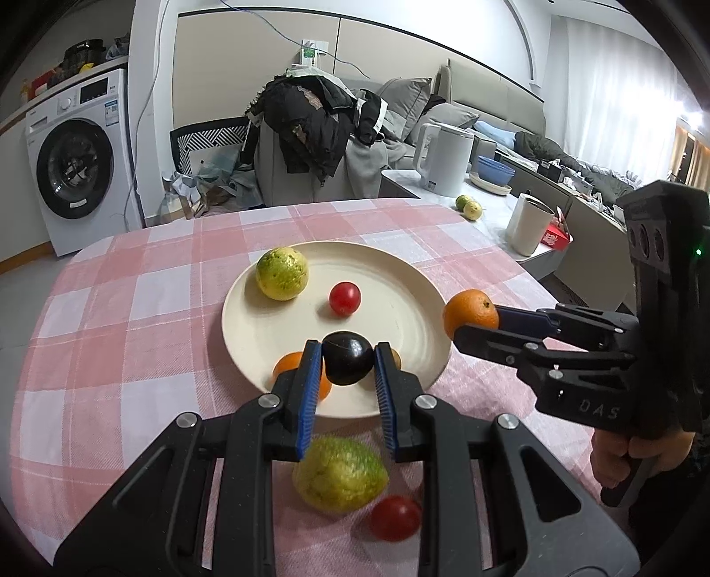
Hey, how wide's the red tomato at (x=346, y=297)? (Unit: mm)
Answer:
about 28mm
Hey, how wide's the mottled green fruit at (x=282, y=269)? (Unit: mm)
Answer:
about 46mm
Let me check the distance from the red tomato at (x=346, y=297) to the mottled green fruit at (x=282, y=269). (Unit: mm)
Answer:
about 61mm
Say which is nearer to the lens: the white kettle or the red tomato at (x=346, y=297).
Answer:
the red tomato
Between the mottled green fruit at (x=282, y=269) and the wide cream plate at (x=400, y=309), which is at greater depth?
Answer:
the wide cream plate
